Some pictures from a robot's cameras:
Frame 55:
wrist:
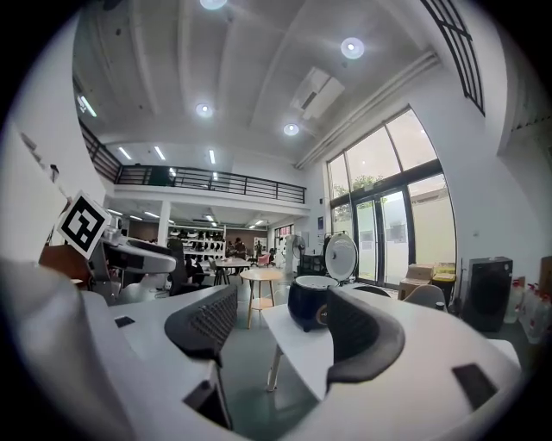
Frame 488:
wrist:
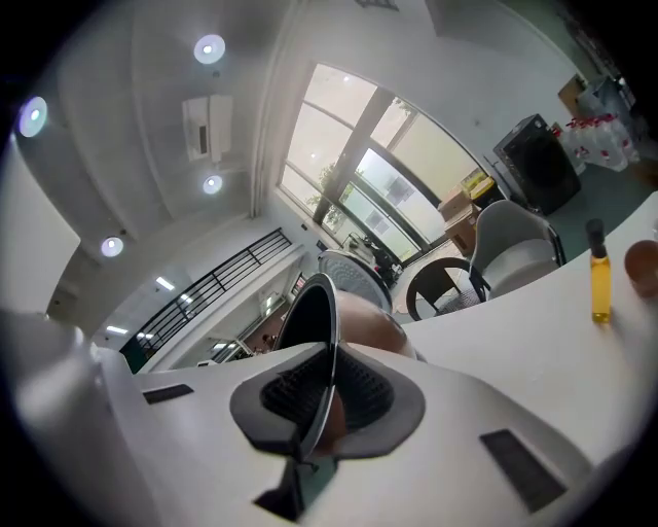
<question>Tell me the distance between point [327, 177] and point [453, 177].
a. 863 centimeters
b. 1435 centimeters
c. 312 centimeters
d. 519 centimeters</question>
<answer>c</answer>
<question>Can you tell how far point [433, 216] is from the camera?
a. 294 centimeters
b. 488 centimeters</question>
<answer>a</answer>
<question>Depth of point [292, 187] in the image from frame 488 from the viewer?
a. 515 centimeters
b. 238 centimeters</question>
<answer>a</answer>
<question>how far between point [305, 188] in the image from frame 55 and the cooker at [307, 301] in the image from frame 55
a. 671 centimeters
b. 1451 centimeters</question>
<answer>a</answer>
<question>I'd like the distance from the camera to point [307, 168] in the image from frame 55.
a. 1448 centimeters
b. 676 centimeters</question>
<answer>b</answer>
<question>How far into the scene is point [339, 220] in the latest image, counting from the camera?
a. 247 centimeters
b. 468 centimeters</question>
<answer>b</answer>
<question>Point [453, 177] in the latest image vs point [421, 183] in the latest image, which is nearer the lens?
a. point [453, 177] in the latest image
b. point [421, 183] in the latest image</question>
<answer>a</answer>
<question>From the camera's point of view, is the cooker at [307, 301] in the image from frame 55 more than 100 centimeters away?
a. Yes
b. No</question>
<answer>b</answer>
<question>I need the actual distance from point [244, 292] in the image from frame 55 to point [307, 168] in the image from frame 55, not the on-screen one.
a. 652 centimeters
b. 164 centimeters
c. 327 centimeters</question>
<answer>a</answer>
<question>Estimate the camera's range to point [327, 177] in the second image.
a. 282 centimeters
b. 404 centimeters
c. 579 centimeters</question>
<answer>b</answer>
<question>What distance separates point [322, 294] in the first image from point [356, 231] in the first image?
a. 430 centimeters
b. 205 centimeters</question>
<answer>a</answer>
